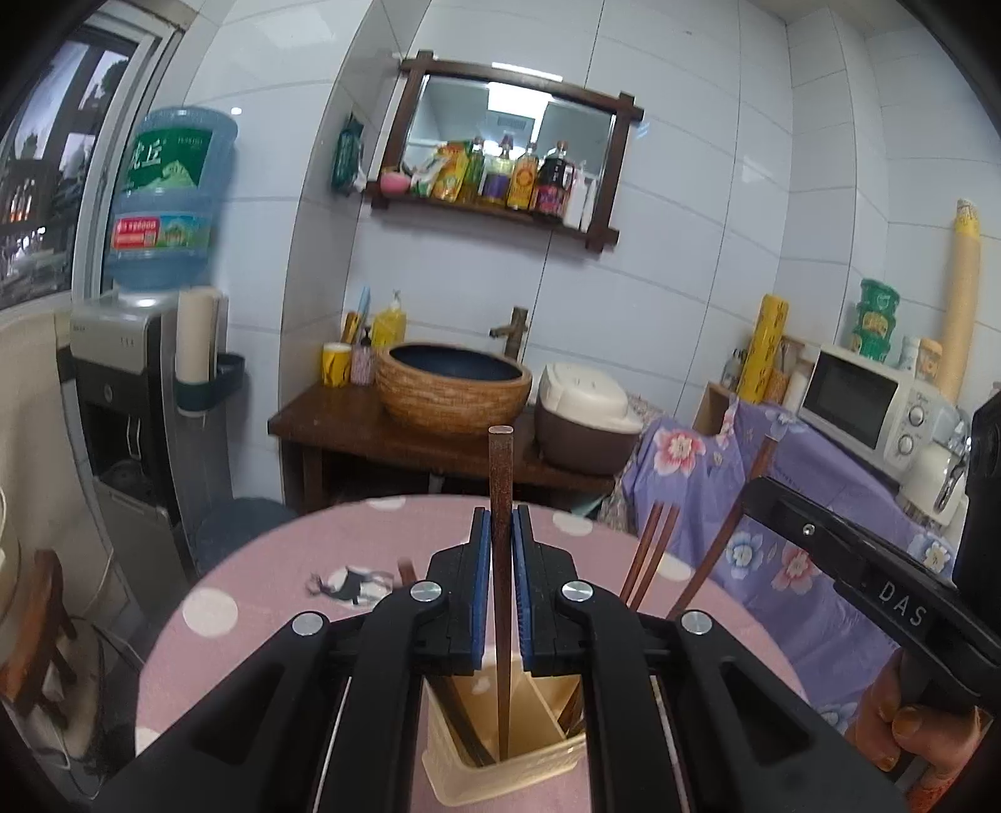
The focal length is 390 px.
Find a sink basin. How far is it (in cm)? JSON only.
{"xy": [439, 388], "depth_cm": 76.8}
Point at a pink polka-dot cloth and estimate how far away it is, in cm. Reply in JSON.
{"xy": [266, 583], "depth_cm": 36.1}
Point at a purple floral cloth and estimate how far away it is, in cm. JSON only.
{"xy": [700, 475], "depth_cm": 80.8}
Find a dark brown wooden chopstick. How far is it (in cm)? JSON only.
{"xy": [443, 687], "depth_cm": 17.3}
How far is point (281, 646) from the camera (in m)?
0.056
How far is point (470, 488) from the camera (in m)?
0.975
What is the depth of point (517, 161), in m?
0.904
